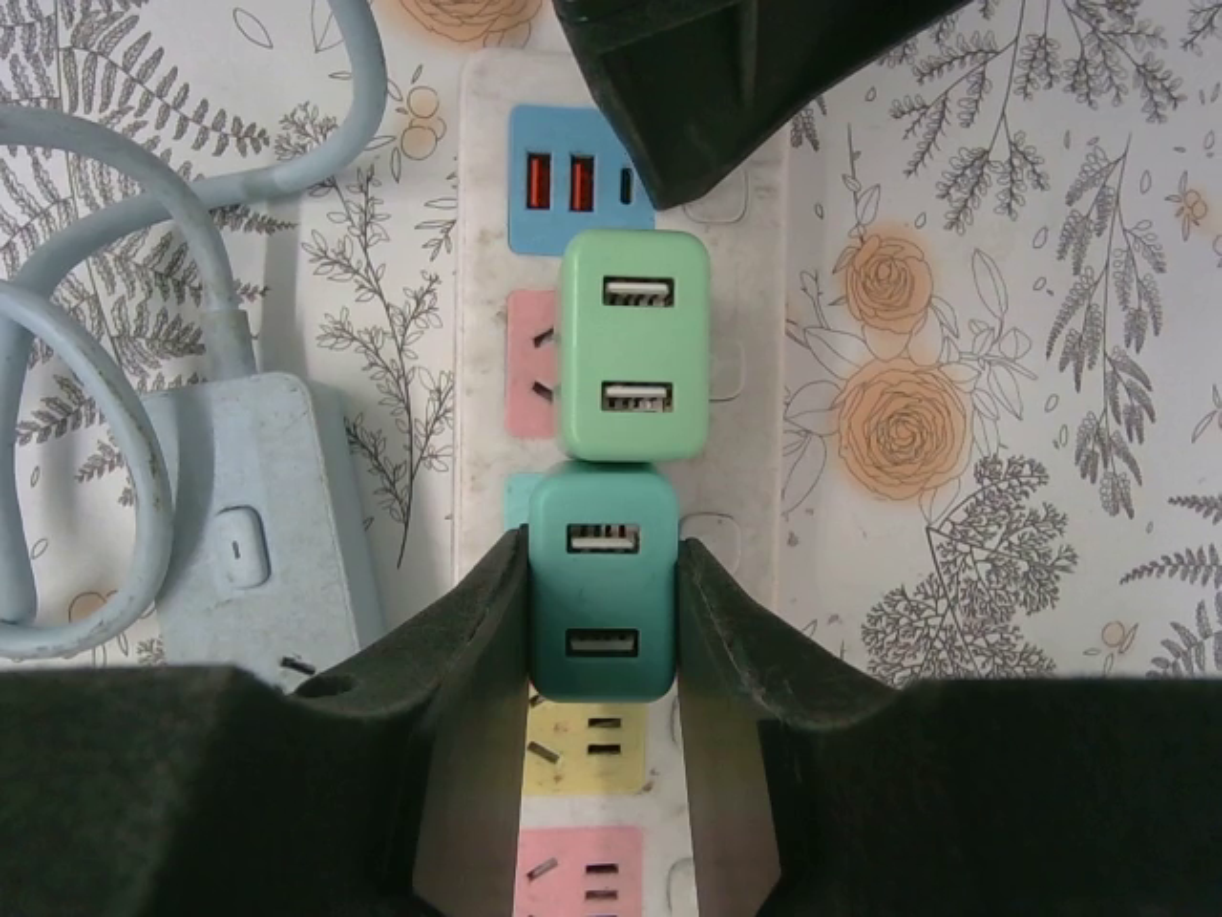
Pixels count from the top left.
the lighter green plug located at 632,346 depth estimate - 13 centimeters
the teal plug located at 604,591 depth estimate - 13 centimeters
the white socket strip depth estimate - 18 centimeters
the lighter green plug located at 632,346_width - 3 centimeters
